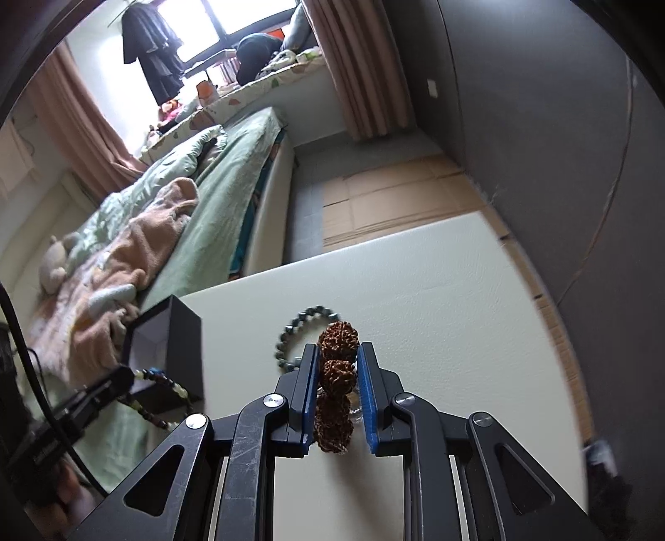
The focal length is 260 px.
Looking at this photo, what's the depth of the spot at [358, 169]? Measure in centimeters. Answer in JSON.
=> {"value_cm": 125.0}
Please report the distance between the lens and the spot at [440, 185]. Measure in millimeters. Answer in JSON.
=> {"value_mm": 979}
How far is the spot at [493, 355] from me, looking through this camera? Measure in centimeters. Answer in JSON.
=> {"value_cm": 16.8}
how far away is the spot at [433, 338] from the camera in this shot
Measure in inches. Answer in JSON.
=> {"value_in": 7.7}
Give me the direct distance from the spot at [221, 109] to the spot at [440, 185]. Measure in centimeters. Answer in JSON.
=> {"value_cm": 138.0}
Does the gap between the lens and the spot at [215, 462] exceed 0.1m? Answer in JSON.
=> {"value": false}
